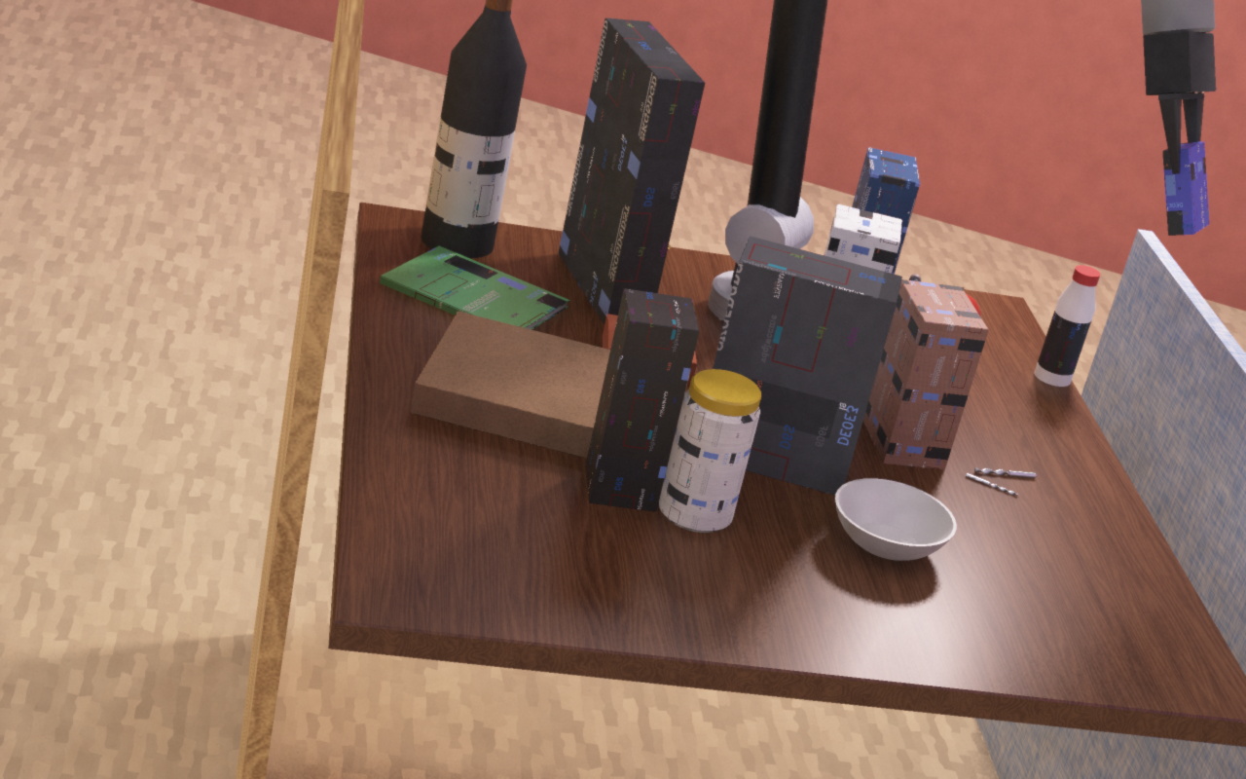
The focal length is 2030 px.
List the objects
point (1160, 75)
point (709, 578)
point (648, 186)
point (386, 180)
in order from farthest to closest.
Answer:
point (386, 180)
point (648, 186)
point (1160, 75)
point (709, 578)

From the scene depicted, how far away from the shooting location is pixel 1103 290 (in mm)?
4494

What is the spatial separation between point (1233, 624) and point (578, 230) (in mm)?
863

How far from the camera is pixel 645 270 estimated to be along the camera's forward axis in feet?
7.497

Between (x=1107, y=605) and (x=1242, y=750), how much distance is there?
1.020 feet

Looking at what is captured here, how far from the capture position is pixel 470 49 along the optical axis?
2.291 m

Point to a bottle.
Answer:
(1068, 328)

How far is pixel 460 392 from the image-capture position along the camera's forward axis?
6.654 ft

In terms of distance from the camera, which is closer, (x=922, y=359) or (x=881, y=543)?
(x=881, y=543)

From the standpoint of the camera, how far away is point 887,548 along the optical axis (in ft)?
6.361

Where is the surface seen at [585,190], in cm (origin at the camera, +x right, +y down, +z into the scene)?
(-4.4, -23.3, 237.2)

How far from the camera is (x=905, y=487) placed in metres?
2.034

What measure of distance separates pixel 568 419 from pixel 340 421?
1.376 meters

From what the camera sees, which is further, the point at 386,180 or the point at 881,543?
the point at 386,180

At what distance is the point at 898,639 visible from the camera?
185.5cm

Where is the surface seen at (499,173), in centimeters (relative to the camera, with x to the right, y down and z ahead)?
(-14.3, -25.1, 236.2)

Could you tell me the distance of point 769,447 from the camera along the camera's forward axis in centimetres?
205.8

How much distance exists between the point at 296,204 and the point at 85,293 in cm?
61.7
